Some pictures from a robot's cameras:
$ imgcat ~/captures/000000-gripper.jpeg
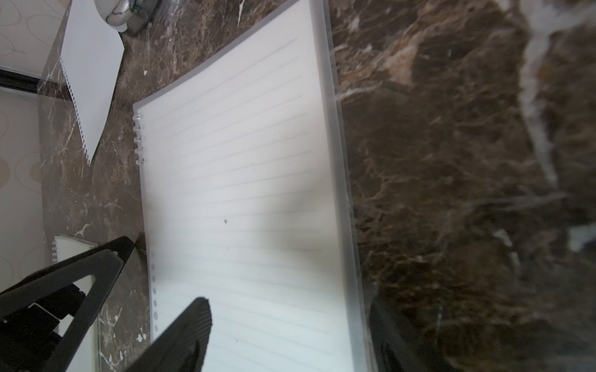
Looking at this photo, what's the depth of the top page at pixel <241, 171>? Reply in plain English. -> Around 5.6 inches.
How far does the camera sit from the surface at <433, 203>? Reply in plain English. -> The surface at <433, 203> sits about 3.4 inches away.
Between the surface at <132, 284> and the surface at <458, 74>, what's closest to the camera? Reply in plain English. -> That's the surface at <458, 74>.
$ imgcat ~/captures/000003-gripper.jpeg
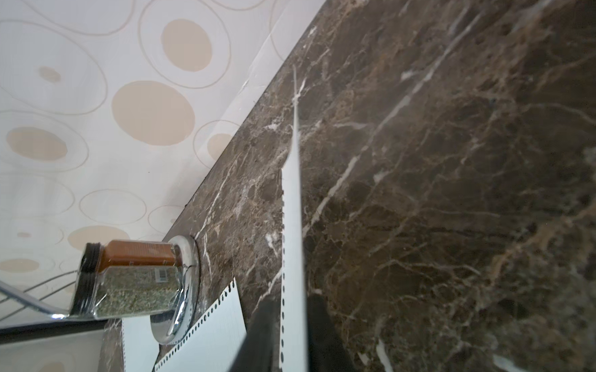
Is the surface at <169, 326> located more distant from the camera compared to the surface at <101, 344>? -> No
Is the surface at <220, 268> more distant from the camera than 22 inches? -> No
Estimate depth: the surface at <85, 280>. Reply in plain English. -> 9.5 inches.
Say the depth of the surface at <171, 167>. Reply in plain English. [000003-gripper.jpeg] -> I'd say 15.6 inches.
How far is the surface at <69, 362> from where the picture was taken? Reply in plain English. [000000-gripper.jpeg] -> About 5.1 inches from the camera.
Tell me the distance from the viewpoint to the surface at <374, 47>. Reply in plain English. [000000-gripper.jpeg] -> Roughly 3.8 inches.
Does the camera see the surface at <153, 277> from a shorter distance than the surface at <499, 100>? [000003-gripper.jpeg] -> No
